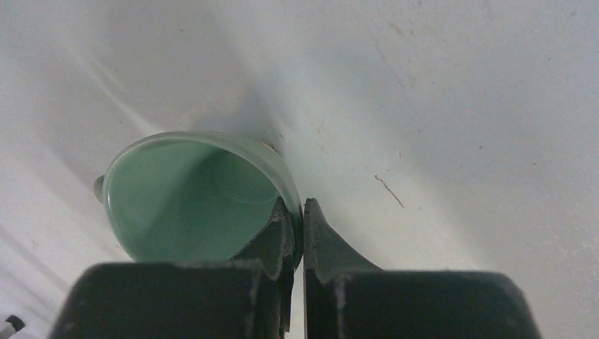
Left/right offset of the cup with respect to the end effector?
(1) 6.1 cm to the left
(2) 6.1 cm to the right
(1)
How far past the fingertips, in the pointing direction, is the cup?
1.9 cm.
